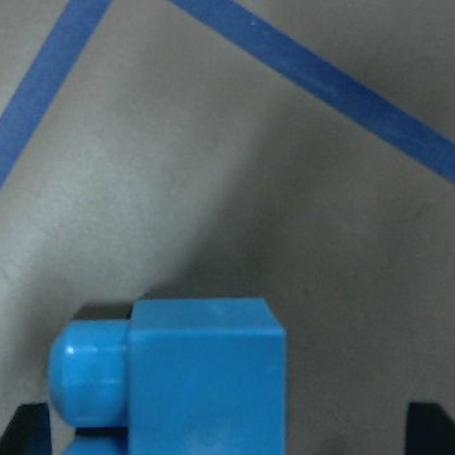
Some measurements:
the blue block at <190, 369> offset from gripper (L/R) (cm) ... left by 1.1
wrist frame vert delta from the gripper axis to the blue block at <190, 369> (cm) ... up by 2.0
